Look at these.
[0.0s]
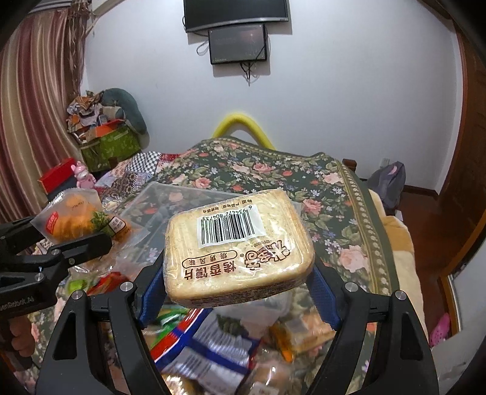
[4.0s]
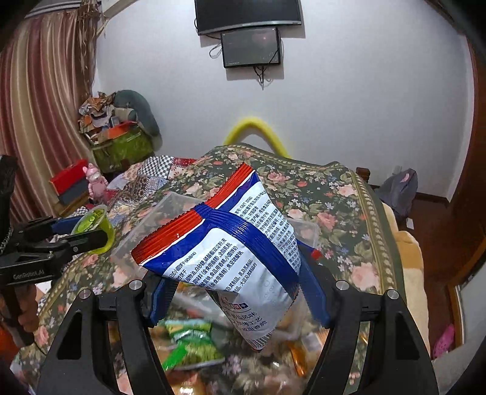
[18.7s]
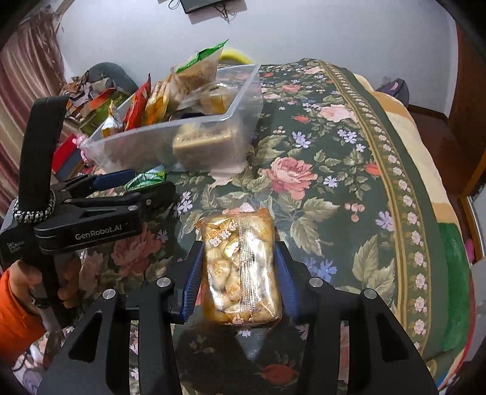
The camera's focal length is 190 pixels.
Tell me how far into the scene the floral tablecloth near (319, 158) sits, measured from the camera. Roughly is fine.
I'd estimate 18 centimeters.
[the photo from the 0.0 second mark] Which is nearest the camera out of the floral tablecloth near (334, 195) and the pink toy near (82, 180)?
the floral tablecloth
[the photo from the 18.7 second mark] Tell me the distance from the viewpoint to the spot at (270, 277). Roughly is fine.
The camera is 10 centimeters from the spot at (270, 277).
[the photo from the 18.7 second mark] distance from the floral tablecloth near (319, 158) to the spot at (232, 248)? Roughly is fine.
roughly 13 centimeters
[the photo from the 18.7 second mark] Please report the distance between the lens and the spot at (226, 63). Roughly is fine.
That's 113 centimeters.
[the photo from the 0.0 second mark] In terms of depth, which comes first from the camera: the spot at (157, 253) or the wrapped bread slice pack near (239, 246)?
The closer one is the wrapped bread slice pack near (239, 246).
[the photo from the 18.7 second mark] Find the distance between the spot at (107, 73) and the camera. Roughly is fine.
Roughly 105 centimeters.
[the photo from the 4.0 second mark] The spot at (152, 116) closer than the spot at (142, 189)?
no
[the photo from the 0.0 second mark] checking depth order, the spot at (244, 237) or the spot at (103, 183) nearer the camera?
The closer one is the spot at (244, 237).
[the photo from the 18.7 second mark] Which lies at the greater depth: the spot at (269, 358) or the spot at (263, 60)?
The spot at (263, 60) lies farther out.
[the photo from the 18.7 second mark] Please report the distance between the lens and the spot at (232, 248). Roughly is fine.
Approximately 11 centimeters.
